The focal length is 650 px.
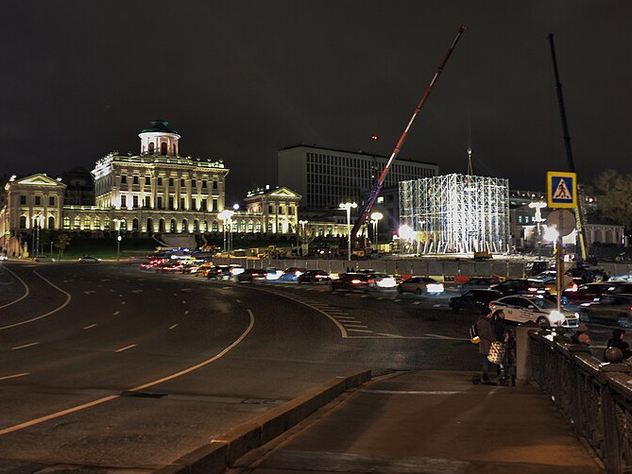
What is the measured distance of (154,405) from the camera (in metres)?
12.2

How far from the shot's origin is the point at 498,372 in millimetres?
15376

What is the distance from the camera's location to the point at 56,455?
28.0ft

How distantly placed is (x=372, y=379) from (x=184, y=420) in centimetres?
570

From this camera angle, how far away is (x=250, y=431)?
7985mm

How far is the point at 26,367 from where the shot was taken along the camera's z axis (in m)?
17.0

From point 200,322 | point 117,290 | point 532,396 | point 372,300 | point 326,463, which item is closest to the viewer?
point 326,463

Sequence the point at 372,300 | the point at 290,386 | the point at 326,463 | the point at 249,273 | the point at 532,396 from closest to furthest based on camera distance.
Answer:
1. the point at 326,463
2. the point at 532,396
3. the point at 290,386
4. the point at 372,300
5. the point at 249,273

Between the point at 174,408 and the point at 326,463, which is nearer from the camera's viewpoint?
the point at 326,463

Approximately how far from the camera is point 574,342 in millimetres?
9403

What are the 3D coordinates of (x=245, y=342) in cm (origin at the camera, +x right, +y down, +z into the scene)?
(-255, 379, 2332)

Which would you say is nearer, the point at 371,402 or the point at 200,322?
the point at 371,402

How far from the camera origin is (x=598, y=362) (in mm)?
7631

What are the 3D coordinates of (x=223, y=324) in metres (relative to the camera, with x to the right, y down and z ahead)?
(-4.19, 3.97, 29.40)

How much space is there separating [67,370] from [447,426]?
1091cm

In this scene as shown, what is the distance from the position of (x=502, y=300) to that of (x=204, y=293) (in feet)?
92.3

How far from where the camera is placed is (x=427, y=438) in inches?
339

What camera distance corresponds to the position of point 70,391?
13.6m

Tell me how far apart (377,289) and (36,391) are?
1692 inches

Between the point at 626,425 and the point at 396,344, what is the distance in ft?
56.0

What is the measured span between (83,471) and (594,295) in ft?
94.1

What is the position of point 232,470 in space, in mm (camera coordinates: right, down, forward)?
(-926, 2608, 7219)

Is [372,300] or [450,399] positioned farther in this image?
[372,300]
